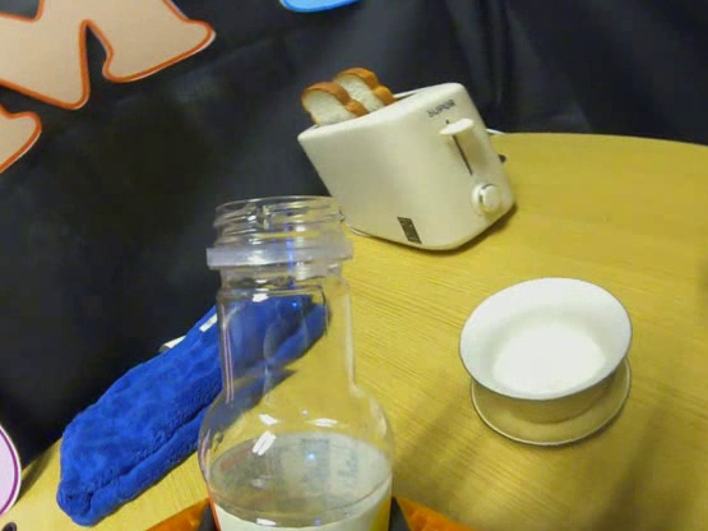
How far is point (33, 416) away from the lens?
0.369 metres

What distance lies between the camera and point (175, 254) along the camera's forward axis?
46.0 centimetres

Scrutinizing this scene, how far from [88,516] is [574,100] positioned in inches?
37.34

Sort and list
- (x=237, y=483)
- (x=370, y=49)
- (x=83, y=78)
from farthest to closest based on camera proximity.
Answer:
(x=370, y=49), (x=83, y=78), (x=237, y=483)

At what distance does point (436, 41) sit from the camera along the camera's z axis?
52.1 cm

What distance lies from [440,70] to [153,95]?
39.9cm

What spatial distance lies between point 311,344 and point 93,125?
43.1 centimetres

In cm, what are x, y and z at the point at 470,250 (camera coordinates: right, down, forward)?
(11.0, -1.8, 37.8)

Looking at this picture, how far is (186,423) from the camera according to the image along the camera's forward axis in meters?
0.291

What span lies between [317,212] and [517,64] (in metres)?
0.671

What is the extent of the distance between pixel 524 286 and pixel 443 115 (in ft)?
0.606

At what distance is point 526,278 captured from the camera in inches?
12.19

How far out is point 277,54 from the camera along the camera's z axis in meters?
0.477

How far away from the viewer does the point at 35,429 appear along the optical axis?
0.369 m

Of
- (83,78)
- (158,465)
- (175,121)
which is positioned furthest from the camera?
(175,121)

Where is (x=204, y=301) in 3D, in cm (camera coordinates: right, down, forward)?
(-19.1, 4.9, 49.7)

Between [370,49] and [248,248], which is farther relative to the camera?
[370,49]

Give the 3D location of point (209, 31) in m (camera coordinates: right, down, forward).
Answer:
(-0.161, -0.340, 0.407)

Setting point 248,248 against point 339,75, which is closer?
point 248,248

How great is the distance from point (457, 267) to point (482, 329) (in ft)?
0.554

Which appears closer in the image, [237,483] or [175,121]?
[237,483]

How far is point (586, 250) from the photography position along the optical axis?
0.313m

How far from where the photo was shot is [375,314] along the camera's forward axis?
1.109 ft
